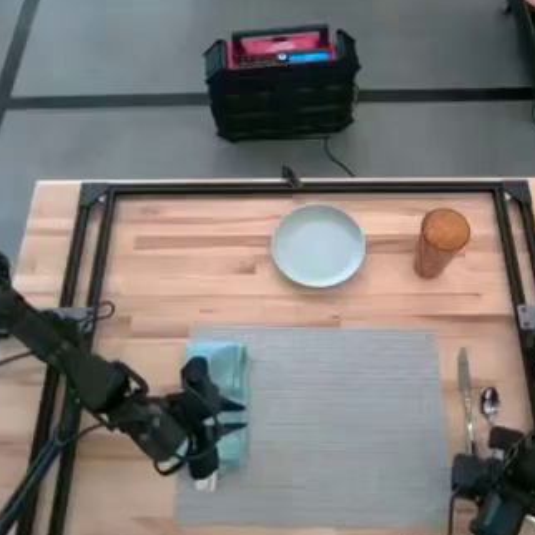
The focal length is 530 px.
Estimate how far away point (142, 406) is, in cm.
75.1
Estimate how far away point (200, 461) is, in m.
0.78
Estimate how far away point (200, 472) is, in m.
0.78
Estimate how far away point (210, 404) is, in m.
0.78
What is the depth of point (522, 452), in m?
0.71
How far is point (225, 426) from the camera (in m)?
0.85
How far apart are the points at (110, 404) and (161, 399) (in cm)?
8.2
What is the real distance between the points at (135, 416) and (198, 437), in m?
0.14
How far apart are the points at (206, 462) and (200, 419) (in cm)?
6.2
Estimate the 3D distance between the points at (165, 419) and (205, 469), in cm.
11.9
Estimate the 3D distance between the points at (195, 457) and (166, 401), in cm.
9.5
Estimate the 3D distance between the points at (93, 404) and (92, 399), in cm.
0.8
